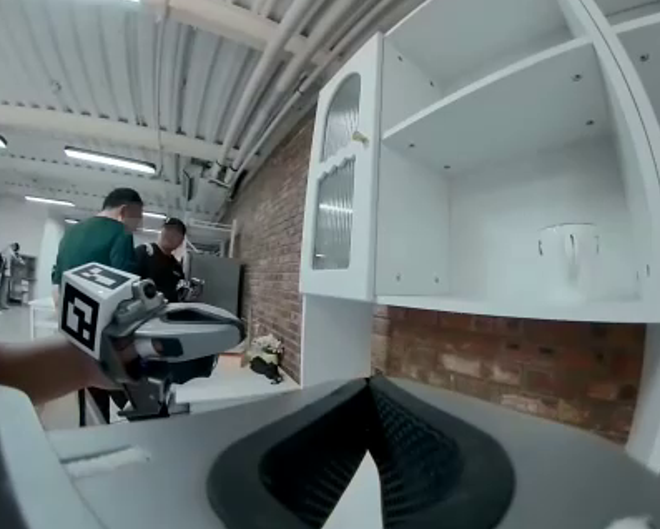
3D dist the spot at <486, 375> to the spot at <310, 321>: 50cm
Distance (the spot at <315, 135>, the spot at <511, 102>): 57cm
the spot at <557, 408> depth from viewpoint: 38cm
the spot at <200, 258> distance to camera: 251cm
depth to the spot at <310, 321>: 72cm
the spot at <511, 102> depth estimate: 30cm
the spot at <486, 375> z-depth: 54cm
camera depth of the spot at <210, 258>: 258cm
